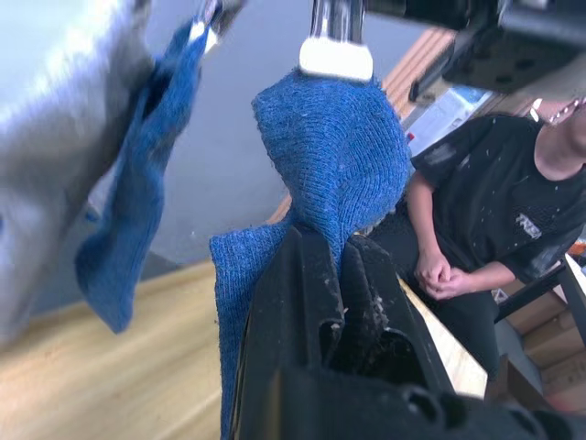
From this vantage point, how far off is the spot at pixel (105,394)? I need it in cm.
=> 22.5
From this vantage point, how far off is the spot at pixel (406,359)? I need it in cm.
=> 6.0
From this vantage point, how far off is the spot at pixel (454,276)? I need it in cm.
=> 90.3
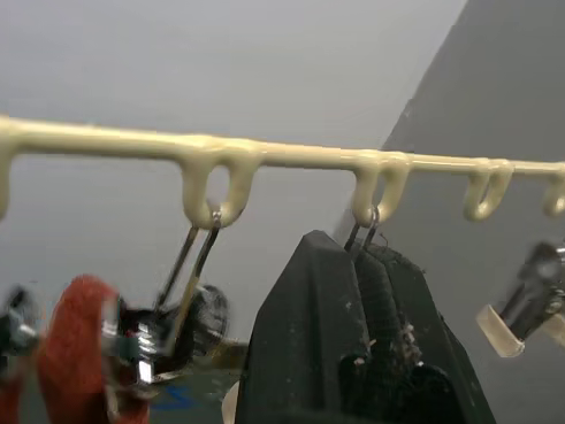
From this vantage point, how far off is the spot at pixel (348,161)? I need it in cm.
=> 10.1
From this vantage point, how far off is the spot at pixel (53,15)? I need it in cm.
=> 68.0
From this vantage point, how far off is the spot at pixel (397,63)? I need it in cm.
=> 92.3
